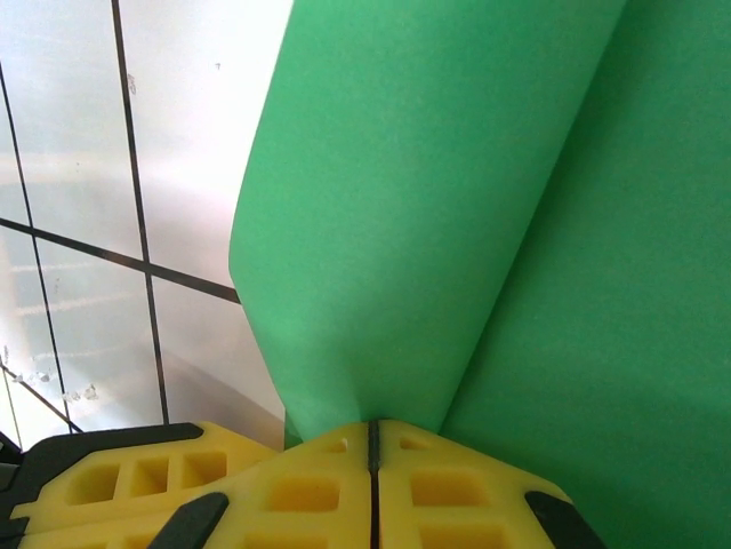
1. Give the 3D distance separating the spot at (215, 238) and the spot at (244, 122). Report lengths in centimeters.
The distance is about 3.3 cm.
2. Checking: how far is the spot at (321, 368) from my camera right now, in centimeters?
9.8 cm.
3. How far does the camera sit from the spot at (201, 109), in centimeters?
I'd estimate 11.4 cm.
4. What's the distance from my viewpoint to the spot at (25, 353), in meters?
It's roughly 0.255 m from the lens.
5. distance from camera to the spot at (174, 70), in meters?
It's 0.117 m away.
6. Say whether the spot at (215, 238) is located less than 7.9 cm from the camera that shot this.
no
